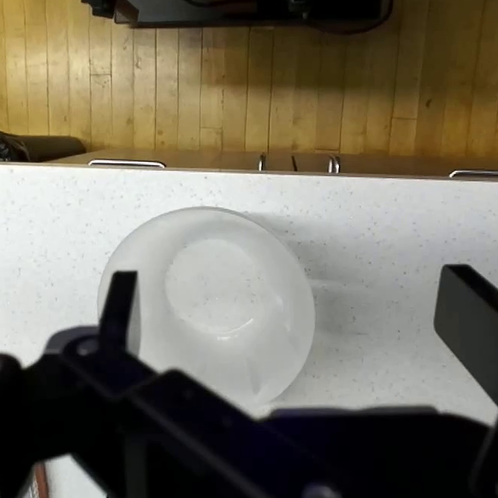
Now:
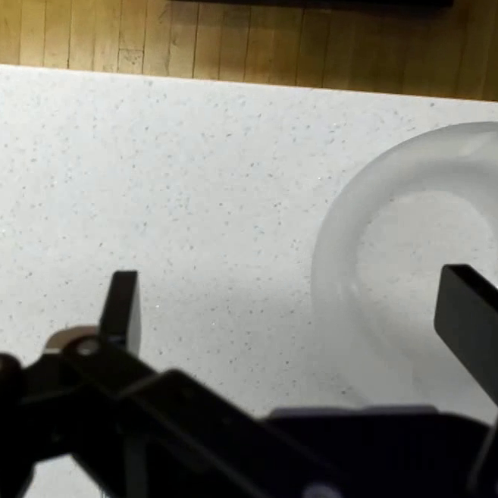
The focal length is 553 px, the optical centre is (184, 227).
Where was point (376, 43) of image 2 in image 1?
[317, 54]
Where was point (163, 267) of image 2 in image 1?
[35, 299]
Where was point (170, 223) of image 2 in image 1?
[36, 268]
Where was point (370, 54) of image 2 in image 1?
[313, 64]
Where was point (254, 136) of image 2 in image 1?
[86, 205]
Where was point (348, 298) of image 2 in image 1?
[163, 317]
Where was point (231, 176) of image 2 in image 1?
[73, 233]
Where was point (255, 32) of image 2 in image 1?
[207, 51]
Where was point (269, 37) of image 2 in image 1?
[220, 55]
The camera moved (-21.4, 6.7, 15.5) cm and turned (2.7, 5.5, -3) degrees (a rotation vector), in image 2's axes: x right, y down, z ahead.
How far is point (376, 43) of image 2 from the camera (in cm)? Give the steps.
Match in image 1: (317, 54)
Lens distortion: small
With the camera's turn undone = (317, 54) rotated by (-2.7, -5.5, 3) degrees = (268, 91)
Shift in x = 268 − 376 = -108 px
Pixels from centre = 268 − 184 = 84 px
Depth = (focal length × move right − pixels from centre × move ahead) ÷ shift = (553 × (-21.4) − 84 × 15.5) ÷ (-108) = (-11834.2 − 1302) ÷ (-108) = -13136.2 ÷ (-108) = 121.6 cm
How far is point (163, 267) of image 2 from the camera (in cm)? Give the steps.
Match in image 1: (35, 299)
Lens distortion: small
With the camera's turn undone = (35, 299) rotated by (-2.7, -5.5, 3) degrees = (-29, 319)
Shift in x = -29 − 163 = -192 px
Pixels from centre = -29 − 184 = -213 px
Depth = (focal length × move right − pixels from centre × move ahead) ÷ shift = (553 × (-21.4) − (-213) × 15.5) ÷ (-192) = (-11834.2 − (-3301.5)) ÷ (-192) = -8532.7 ÷ (-192) = 44.4 cm
